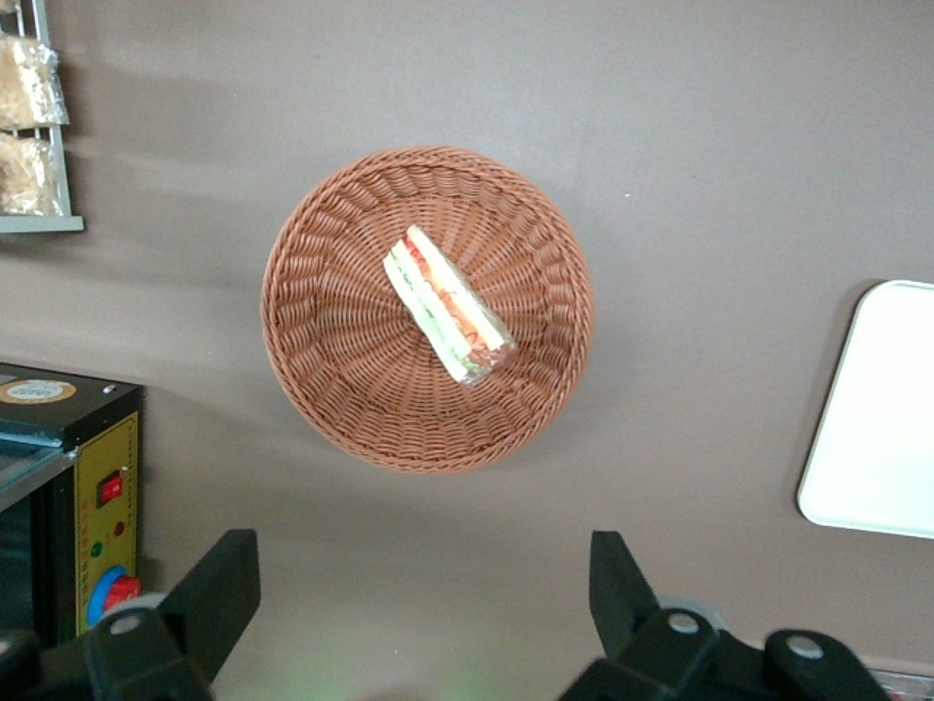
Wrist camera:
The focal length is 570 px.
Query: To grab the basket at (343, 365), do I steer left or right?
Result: left
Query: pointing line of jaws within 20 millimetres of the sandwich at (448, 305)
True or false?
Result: False
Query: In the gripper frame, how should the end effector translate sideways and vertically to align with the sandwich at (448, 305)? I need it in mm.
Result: 4 left; 45 up
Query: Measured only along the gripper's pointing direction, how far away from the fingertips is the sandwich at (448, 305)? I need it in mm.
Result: 301
